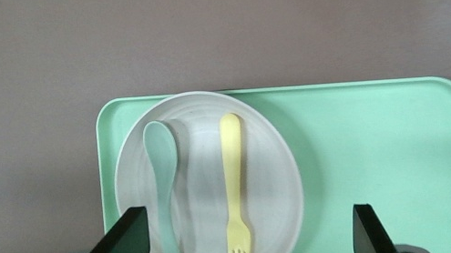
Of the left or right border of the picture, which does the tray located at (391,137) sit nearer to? right
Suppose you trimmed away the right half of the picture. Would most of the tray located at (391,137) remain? no
